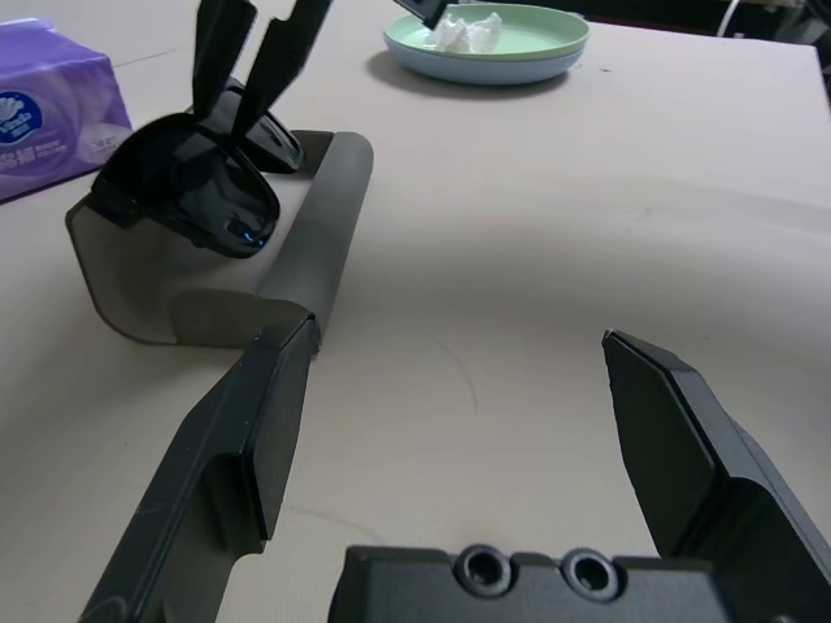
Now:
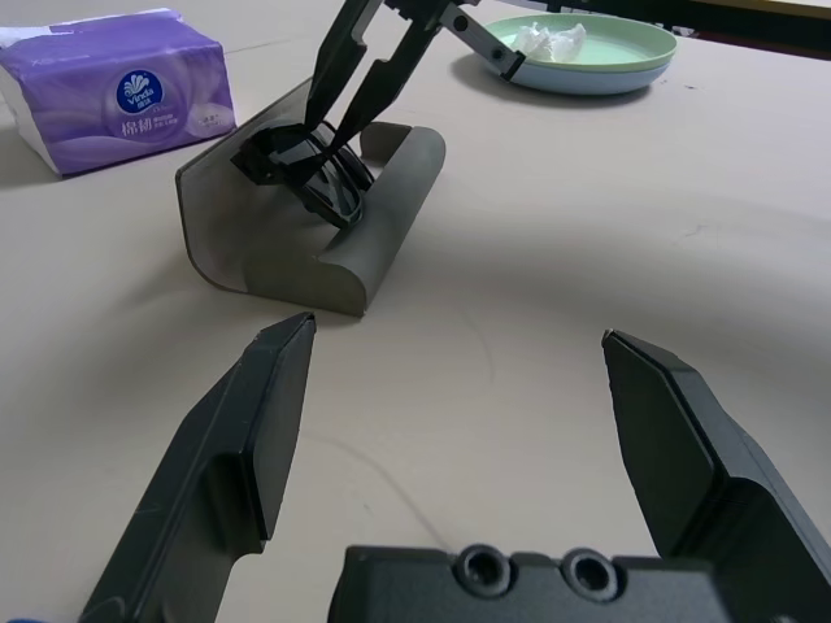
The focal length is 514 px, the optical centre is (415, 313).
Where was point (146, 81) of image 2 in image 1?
[19, 104]
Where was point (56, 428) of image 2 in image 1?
out of view
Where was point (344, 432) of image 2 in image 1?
[316, 494]
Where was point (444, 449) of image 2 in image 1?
[432, 495]
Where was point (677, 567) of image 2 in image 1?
on the gripper
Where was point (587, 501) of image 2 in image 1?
[595, 529]
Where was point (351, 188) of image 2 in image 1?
moved
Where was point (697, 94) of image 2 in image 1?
[613, 76]
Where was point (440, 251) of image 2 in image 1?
[388, 265]
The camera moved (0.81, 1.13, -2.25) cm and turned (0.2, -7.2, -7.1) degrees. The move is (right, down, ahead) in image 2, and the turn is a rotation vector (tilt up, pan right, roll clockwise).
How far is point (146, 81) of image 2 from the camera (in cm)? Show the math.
In image 1: (19, 104)
Lens distortion: small
Corrected for the turn = (19, 104) rotated by (-0.2, 7.2, 7.1) degrees = (139, 83)
Parallax in x = 139 - 146 = -7 px, too small to triangulate
Depth ~ 31.3 cm
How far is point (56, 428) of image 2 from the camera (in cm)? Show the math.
In image 1: out of view, so can't triangulate
Depth ~ 18.4 cm
